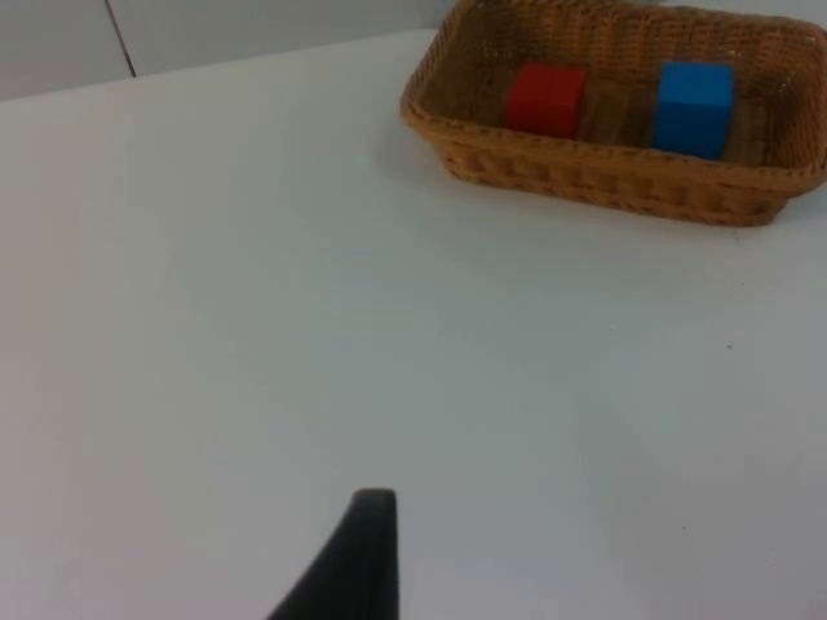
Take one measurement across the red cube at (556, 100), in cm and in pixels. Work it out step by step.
Real size ≈ 5.2 cm
Edges: (509, 94), (582, 104)
Size in pixels = √((582 - 509)² + (104 - 94)²) = 74 px
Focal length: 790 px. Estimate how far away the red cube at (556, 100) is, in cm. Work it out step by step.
Depth = focal length · real size / size in pixels = 790 · 5.2 / 74 = 55.5 cm
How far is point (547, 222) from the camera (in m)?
0.574
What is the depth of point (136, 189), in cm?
62.1
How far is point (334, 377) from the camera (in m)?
0.493
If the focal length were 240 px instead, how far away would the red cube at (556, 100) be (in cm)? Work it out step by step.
Depth = focal length · real size / size in pixels = 240 · 5.2 / 74 = 16.9 cm
